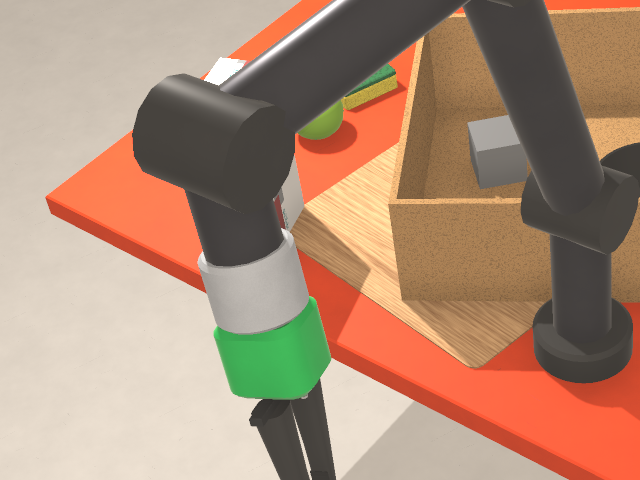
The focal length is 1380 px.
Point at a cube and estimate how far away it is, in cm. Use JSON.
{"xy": [496, 152], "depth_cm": 136.8}
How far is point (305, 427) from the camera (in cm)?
91.7
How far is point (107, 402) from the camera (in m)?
2.254
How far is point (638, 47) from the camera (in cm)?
141.5
